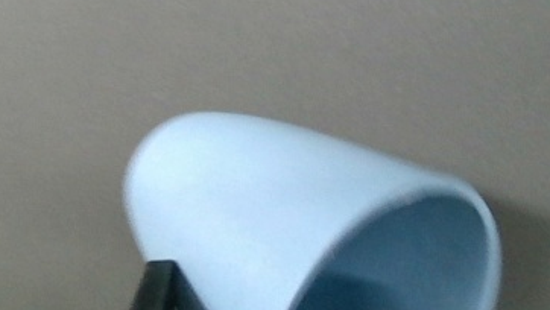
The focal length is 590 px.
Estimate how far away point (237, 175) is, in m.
0.16
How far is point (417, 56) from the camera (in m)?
0.20
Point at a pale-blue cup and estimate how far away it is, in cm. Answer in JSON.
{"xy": [284, 221], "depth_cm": 13.4}
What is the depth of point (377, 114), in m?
0.20
